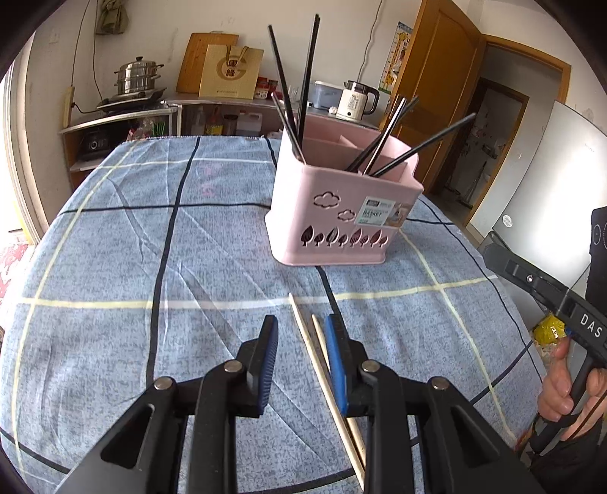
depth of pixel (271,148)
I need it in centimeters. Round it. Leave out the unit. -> 47
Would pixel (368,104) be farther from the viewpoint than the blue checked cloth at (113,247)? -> Yes.
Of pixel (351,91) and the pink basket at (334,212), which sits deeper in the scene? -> pixel (351,91)
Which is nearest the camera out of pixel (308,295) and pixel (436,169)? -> pixel (308,295)
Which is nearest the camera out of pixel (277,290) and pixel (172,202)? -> pixel (277,290)
